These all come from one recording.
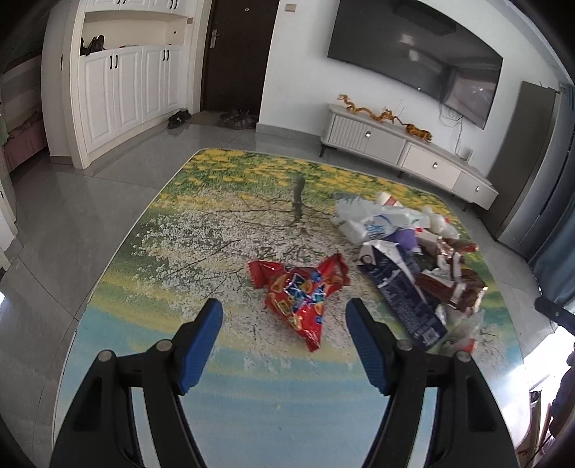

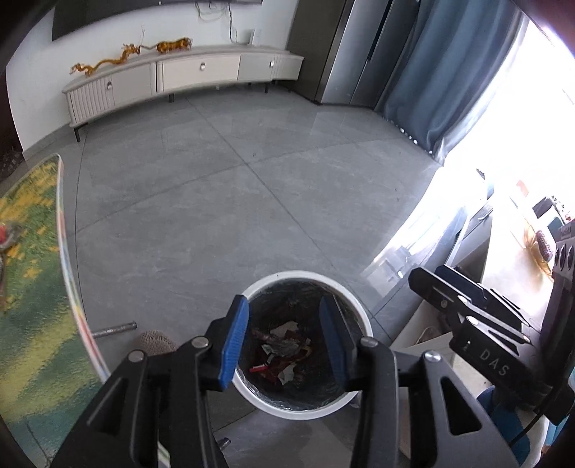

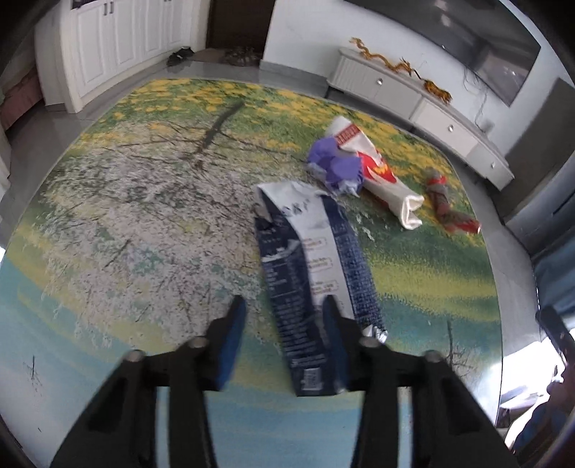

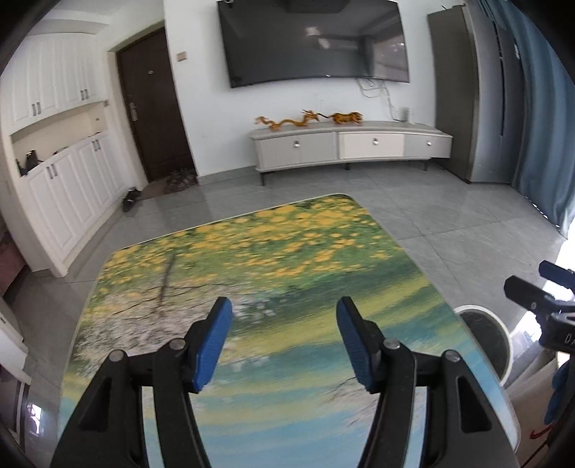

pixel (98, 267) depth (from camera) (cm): 119.3
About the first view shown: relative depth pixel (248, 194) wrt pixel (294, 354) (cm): 14.8
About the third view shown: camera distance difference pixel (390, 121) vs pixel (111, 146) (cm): 121.6
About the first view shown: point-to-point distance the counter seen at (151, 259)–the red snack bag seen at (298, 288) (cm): 15.9
